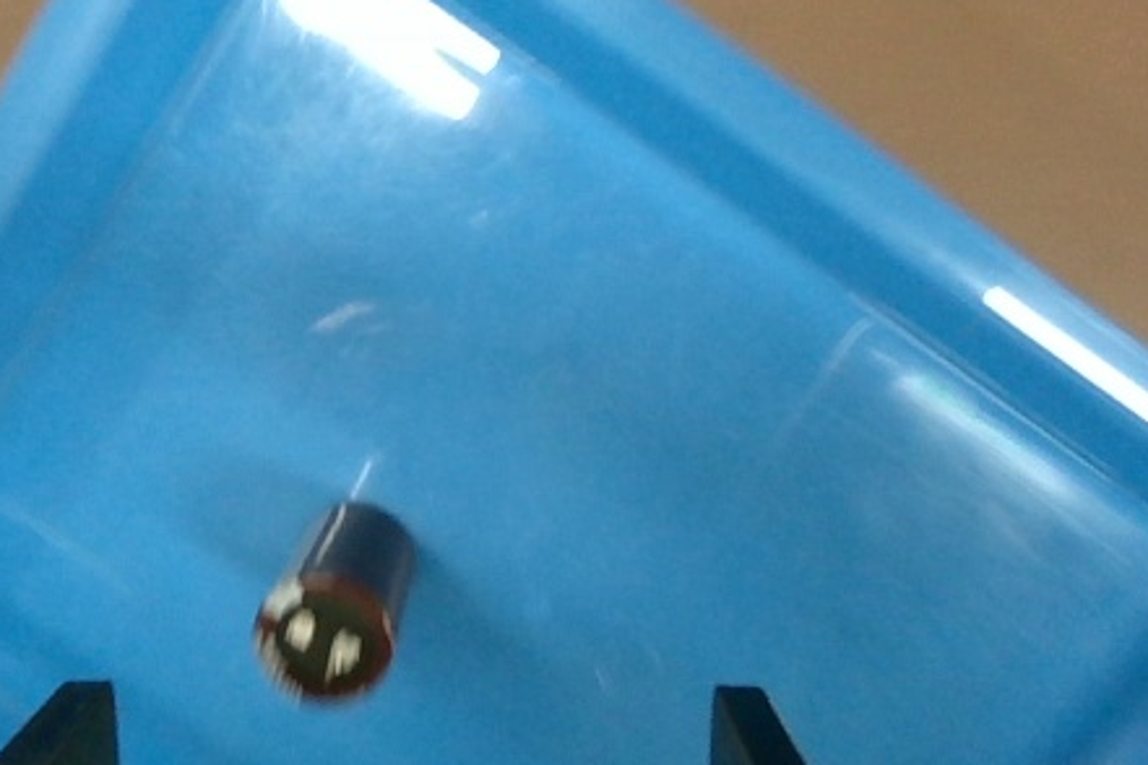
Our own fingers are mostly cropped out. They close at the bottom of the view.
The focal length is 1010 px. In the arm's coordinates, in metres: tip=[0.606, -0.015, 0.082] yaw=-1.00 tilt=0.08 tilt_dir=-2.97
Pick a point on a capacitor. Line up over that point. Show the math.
Capacitor: pixel (339, 597)
Where the gripper would land: (447, 546)
Offset right in the picture ≈ -0.020 m
Offset up in the picture ≈ 0.006 m (measured parallel to the ground, though from here the point appears below the landing spot)
Picture right, in the arm's axes = (cos(yaw), sin(yaw)) = (cos(-1.00), sin(-1.00)) = (0.540, -0.841)
Picture up, in the arm's axes = (-sin(yaw), cos(yaw)) = (0.841, 0.540)
Move = offset right × picture right + offset up × picture up = -0.020 × (0.540, -0.841) + 0.006 × (0.841, 0.540) = (-0.006, 0.020) m
Goal = tip + move = (0.606, -0.015) + (-0.006, 0.020) = (0.600, 0.005) m
Distance to move = √((-0.006)² + 0.020²) = 0.021 m
Lined up before moving (within 0.02 m)? 0.021 ≥ 0.02, so no
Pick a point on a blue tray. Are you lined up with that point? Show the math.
Blue tray: pixel (678, 378)
Where the gripper would land: (447, 546)
Offset right in the picture ≈ 0.056 m
Offset up in the picture ≈ 0.043 m
Picture right, in the arm's axes = (cos(yaw), sin(yaw)) = (cos(-1.00), sin(-1.00)) = (0.540, -0.841)
Picture up, in the arm's axes = (-sin(yaw), cos(yaw)) = (0.841, 0.540)
Move = offset right × picture right + offset up × picture up = 0.056 × (0.540, -0.841) + 0.043 × (0.841, 0.540) = (0.066, -0.024) m
Goal = tip + move = (0.606, -0.015) + (0.066, -0.024) = (0.672, -0.039) m
Distance to move = √(0.066² + (-0.024)²) = 0.070 m
Lined up (within 0.02 m)? 0.070 ≥ 0.02, so no
